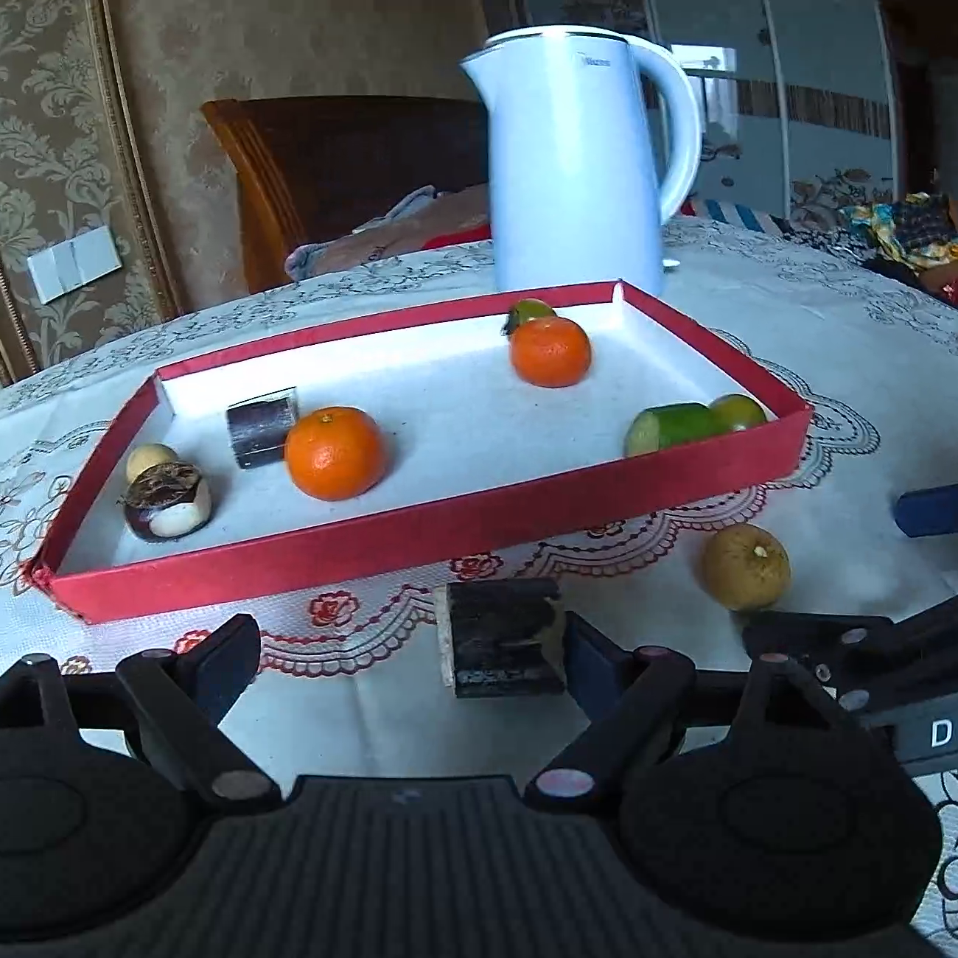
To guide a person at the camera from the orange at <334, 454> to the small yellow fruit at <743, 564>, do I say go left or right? right
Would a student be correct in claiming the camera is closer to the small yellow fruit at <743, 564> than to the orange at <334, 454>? yes
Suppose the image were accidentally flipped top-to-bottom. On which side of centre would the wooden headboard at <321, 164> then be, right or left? left
